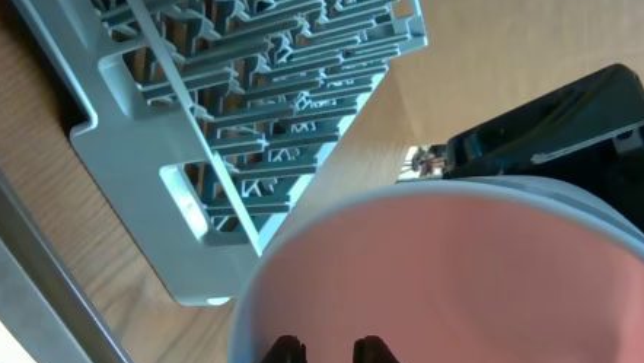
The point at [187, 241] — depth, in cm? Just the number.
32.2

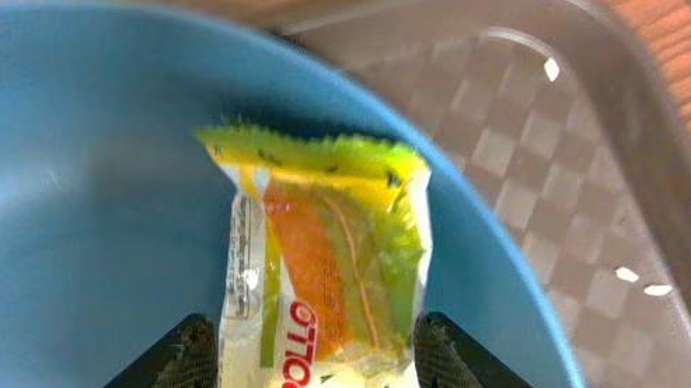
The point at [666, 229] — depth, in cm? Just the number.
15.4

